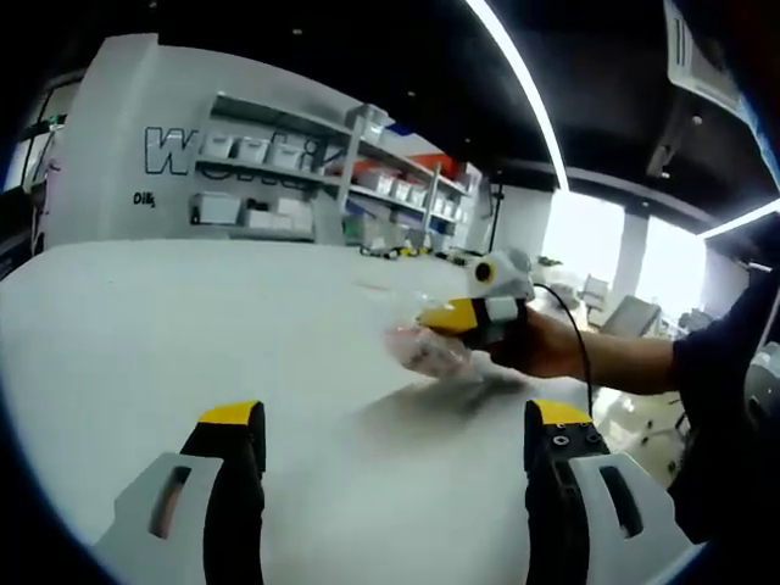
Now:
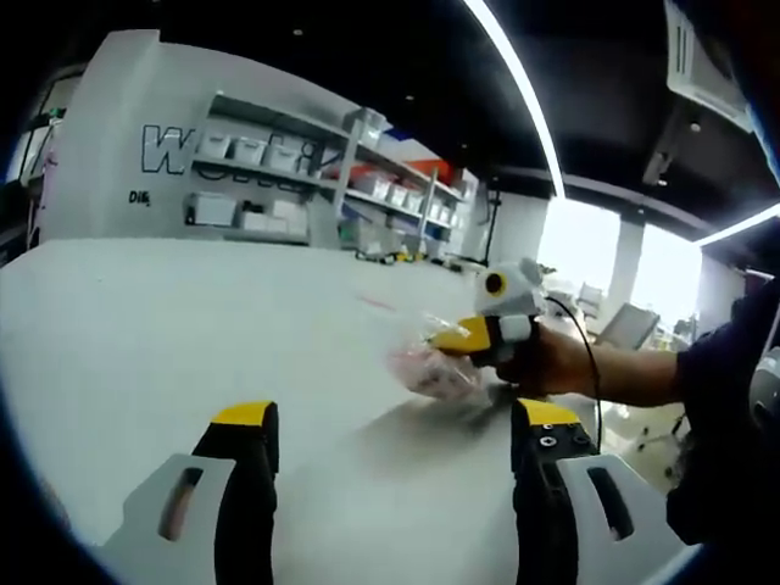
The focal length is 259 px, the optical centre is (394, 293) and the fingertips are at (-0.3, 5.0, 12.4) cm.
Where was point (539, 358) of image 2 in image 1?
[528, 341]
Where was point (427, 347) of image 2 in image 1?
[416, 324]
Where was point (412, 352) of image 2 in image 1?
[403, 328]
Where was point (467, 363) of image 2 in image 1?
[458, 345]
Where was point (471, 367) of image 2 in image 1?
[462, 348]
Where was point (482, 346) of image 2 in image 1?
[469, 325]
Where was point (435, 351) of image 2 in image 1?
[425, 328]
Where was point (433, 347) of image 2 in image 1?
[422, 325]
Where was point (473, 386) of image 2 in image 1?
[462, 363]
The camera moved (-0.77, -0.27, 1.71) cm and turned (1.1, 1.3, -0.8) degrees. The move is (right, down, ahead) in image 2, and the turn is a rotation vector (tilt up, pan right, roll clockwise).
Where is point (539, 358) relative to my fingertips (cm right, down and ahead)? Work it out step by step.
Match in image 1: (528, 341)
Lens distortion: too large to triangulate
Estimated depth: about 24.8 cm
Right of the camera: about 16.0 cm
Down from the camera: about 7.3 cm
From the fingertips = (right, down, depth) - fingertips = (16.0, 7.3, 24.8) - (-0.3, 5.0, 12.4) = (16.3, 2.3, 12.4) cm
Between the fingers? no
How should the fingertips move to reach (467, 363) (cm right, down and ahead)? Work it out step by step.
Match in image 1: (458, 345)
Lens distortion: too large to triangulate
Estimated depth: about 19.8 cm
Right of the camera: about 5.9 cm
Down from the camera: about 5.7 cm
From the fingertips = (right, down, depth) - fingertips = (5.9, 5.7, 19.8) - (-0.3, 5.0, 12.4) = (6.2, 0.7, 7.4) cm
Between the fingers? no
